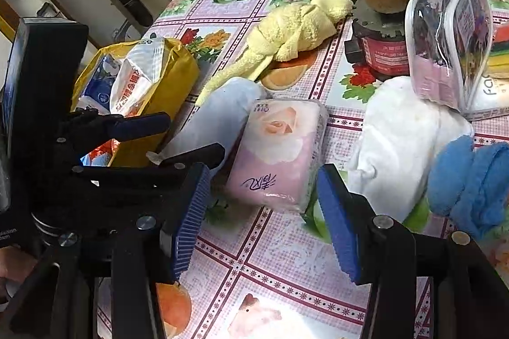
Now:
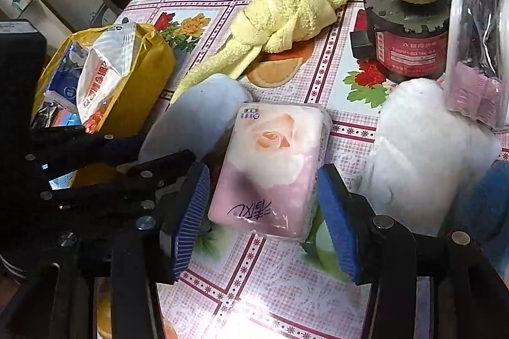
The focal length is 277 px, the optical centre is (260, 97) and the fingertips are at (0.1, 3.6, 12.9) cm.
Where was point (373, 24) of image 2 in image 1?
[357, 32]
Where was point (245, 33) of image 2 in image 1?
[259, 45]
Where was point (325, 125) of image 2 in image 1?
[321, 116]
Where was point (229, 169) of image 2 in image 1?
[243, 150]
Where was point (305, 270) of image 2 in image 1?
[304, 237]
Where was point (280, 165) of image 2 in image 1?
[284, 147]
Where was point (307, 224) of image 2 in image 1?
[306, 195]
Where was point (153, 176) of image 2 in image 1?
[185, 167]
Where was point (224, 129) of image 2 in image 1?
[240, 122]
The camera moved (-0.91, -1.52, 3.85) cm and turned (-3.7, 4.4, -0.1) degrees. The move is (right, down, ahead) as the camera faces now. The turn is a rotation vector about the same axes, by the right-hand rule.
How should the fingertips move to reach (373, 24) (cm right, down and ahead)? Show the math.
In image 1: (357, 32)
Lens distortion: large, but it mostly cancels out here
Corrected for the turn = (357, 32) rotated by (3.7, -4.4, 0.1) degrees = (335, 15)
Shift in x = 335 - 373 = -38 px
Pixels from centre = 335 - 260 = 75 px
Depth = (focal length · move right - pixels from centre · move ahead) / shift = (277 · (-0.91) - 75 · 3.85) / (-38) = (-252.07 - 288.75) / (-38) = -540.82 / (-38) = 14.2 cm
Right of the camera ≈ 6.3 cm
Down from the camera ≈ -4.1 cm
Offset = (right, down, depth) - fingertips = (6.3, -4.1, 14.2) - (0.1, 3.6, 12.9) = (6.2, -7.7, 1.3) cm
If I closed now, would that point be between the fingertips? no
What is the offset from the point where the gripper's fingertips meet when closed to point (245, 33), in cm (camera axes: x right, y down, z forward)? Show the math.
In image 1: (259, 45)
Lens distortion: small
Corrected for the turn = (259, 45) rotated by (3.7, -4.4, 0.1) degrees = (238, 26)
Shift in x = 238 - 245 = -7 px, too small to triangulate
Depth by eye ≈ 20.8 cm
Right of the camera = (x - centre x) · depth / focal length = (245 - 260) · 20.8 / 277 = -1.1 cm
Down from the camera = (y - centre y) · depth / focal length = (33 - 97) · 20.8 / 277 = -4.8 cm
Offset = (right, down, depth) - fingertips = (-1.1, -4.8, 20.8) - (0.1, 3.6, 12.9) = (-1.2, -8.4, 7.9) cm
If I closed now, would that point be between the fingertips? no
